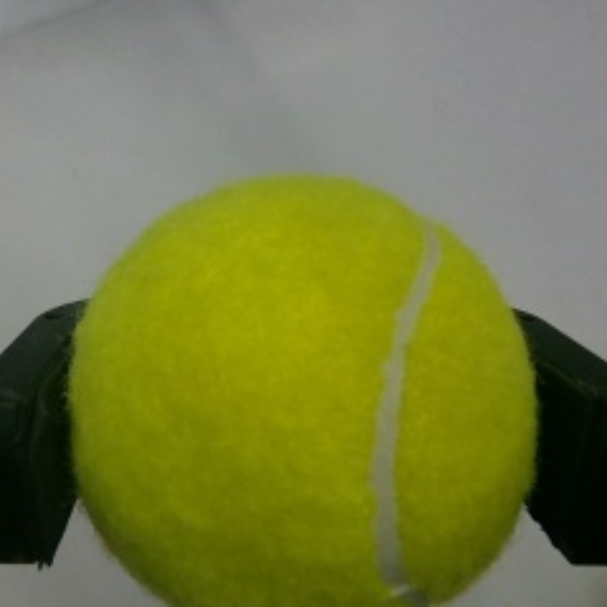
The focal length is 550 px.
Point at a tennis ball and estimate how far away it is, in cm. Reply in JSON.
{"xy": [302, 395], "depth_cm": 5.5}
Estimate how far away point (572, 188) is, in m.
0.237
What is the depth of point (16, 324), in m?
0.201
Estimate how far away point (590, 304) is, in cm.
22.2
